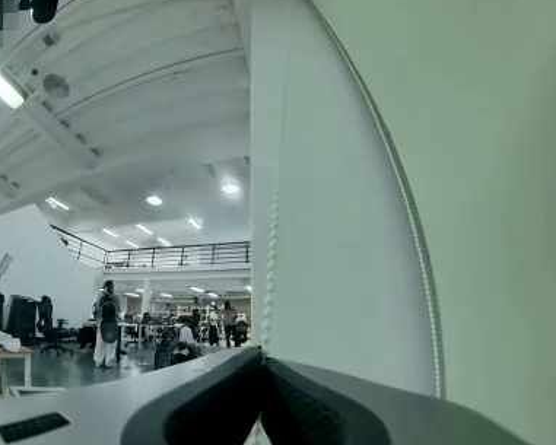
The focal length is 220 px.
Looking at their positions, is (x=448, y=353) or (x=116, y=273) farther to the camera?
(x=116, y=273)

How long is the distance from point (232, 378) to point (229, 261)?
430.3 cm

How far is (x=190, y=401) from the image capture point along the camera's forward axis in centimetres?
5.5

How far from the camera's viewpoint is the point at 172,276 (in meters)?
4.161

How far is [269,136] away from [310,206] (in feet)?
0.470

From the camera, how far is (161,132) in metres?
1.756

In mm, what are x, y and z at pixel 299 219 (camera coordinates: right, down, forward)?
(29, -4, 293)

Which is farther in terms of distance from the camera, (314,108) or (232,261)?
(232,261)

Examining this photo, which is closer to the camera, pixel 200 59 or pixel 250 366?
pixel 250 366

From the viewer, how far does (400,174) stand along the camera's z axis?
0.308m

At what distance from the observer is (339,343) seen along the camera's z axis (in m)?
0.232

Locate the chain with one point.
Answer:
(270, 244)

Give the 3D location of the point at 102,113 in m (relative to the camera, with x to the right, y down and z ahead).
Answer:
(-1.426, -0.957, 1.447)

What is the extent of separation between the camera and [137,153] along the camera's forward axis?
69.74 inches

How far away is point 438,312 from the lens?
0.748 ft

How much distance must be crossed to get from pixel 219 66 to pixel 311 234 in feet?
5.076

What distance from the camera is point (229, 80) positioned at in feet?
4.684

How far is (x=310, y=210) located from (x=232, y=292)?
14.058ft
